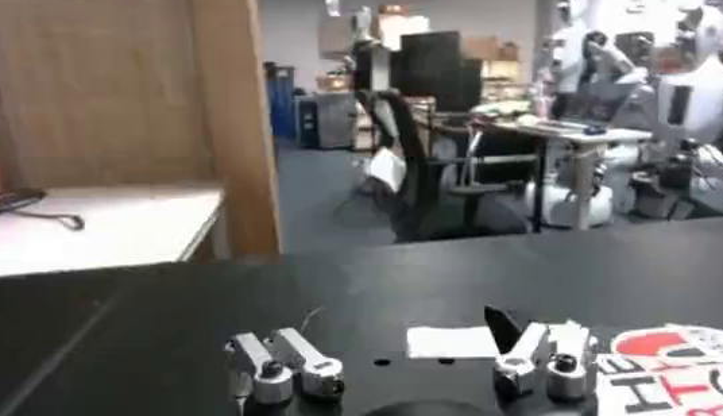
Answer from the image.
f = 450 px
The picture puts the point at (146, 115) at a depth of 53.3 inches.
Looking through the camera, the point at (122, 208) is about 40.8 inches away.
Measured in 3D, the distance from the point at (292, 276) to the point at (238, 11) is 27.8 inches.
